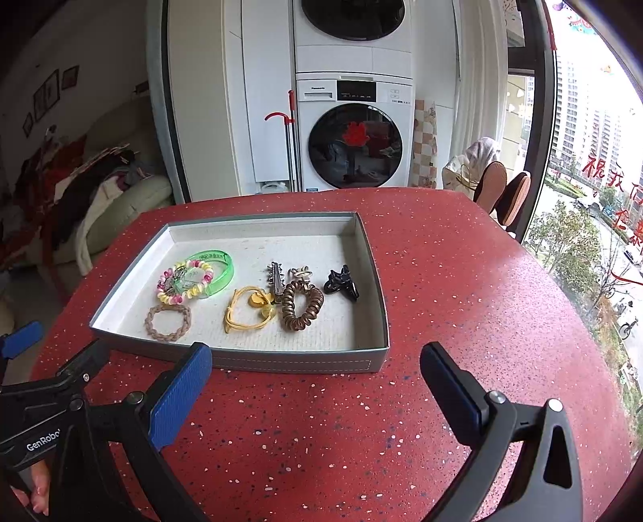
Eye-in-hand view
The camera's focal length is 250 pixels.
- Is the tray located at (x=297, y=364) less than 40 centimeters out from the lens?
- Yes
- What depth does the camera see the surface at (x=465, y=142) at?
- About 92.9 centimeters
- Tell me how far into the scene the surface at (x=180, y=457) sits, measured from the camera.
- About 12.6 centimeters
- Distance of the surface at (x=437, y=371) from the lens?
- About 8.7 centimeters
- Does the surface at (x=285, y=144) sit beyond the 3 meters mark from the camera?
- No
